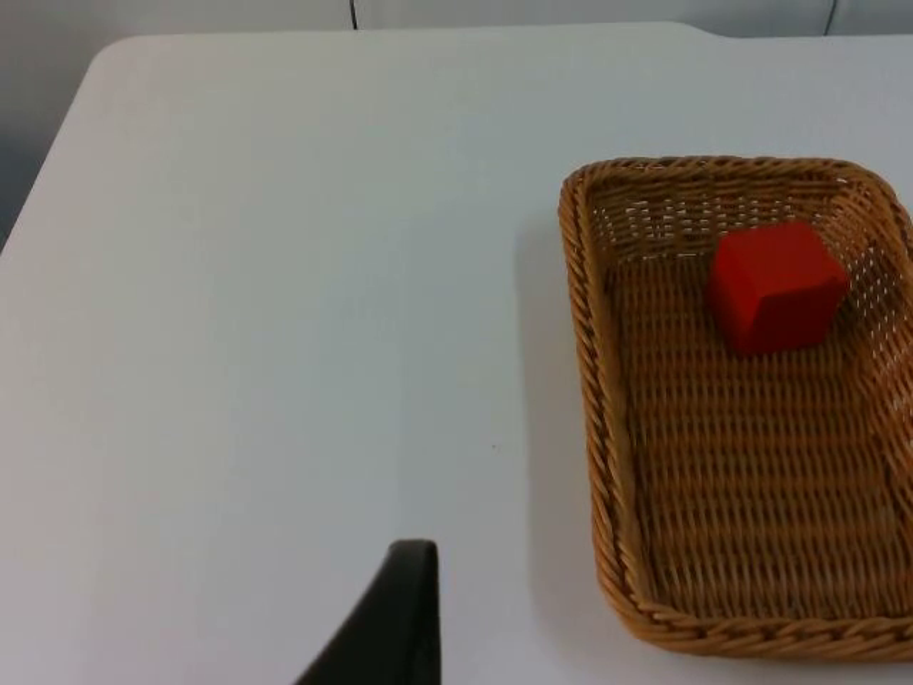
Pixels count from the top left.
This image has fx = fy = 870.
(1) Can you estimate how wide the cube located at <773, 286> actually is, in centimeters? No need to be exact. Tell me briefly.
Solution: The width across the cube located at <773, 286> works out to 7 centimeters.
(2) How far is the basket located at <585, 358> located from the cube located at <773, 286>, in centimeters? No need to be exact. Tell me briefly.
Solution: Going straight from the basket located at <585, 358> to the cube located at <773, 286> covers 11 centimeters.
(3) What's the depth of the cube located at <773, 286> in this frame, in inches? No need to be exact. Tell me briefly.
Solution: Seen from the camera, the cube located at <773, 286> lies at a depth of 18 inches.
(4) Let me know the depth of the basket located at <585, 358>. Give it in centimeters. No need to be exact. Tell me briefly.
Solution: The distance from the camera to the basket located at <585, 358> is 43 centimeters.
